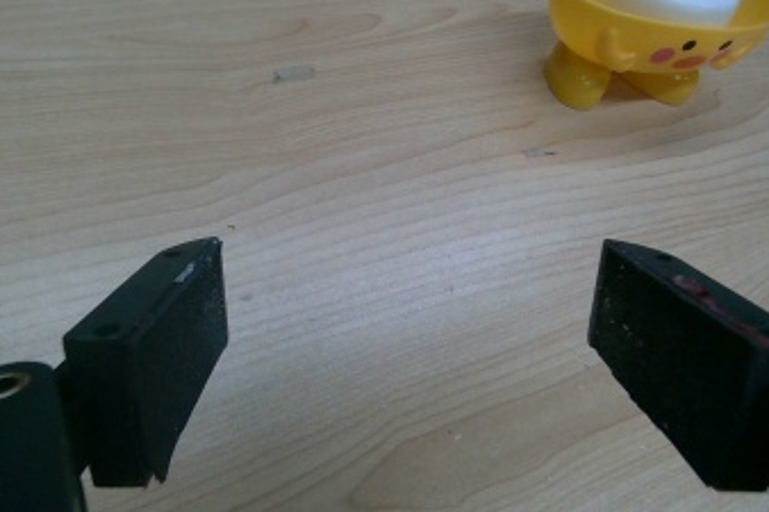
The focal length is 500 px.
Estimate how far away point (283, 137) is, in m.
0.219
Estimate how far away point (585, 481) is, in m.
0.162
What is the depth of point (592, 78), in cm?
25.0
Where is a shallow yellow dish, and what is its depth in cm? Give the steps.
Location: (658, 51)
Endpoints: (558, 37), (763, 37)
Size in pixels = 763 − 558 = 205 px
Actual size ≈ 9.7 cm
Depth = focal length × actual size / size in pixels = 500 × 9.7 / 205 = 23.7 cm
